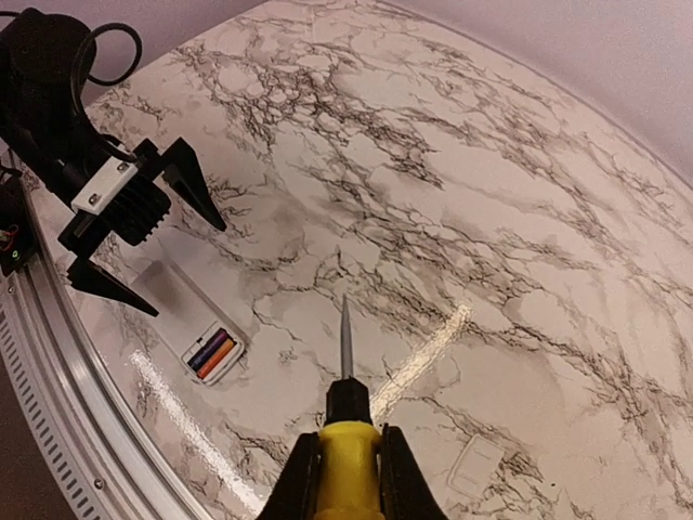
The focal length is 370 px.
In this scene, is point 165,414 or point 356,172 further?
point 356,172

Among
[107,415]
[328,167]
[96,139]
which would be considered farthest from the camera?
[328,167]

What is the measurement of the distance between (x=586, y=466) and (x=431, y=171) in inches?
13.53

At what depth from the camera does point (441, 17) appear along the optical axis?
1.902ft

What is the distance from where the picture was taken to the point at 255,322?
0.329 metres

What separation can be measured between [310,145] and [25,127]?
1.010ft

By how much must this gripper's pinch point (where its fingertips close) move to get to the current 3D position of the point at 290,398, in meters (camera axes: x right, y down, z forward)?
(-0.042, 0.066, 0.202)

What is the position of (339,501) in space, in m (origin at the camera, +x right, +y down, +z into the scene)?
(0.000, 0.055, 0.072)

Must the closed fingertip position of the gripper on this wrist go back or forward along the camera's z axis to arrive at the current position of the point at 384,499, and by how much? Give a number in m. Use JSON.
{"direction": "back", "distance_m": 0.027}

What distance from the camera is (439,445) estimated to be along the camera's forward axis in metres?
0.273

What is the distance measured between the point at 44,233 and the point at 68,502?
33.2 centimetres

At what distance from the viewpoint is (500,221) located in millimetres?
369

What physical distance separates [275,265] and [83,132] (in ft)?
0.688

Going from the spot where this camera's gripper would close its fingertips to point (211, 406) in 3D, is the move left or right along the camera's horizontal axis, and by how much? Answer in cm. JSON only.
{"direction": "left", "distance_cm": 11.2}

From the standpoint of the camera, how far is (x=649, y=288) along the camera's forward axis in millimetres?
323

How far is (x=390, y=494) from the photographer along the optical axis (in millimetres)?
66

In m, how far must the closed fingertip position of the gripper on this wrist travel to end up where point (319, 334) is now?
0.229

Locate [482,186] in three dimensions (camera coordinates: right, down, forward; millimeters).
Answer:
(161, -78, 391)

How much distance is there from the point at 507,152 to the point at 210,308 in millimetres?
380

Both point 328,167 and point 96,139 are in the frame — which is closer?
point 96,139

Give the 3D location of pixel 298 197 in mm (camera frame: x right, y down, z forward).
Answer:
(-42, -63, 391)

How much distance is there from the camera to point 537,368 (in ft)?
0.970

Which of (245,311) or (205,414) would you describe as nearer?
(205,414)

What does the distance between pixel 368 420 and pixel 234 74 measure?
0.551 meters

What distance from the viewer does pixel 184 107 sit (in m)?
0.479

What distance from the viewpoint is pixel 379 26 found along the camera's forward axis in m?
0.566

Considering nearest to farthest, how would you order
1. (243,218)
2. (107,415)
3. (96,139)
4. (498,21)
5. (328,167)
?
(96,139) → (107,415) → (243,218) → (328,167) → (498,21)
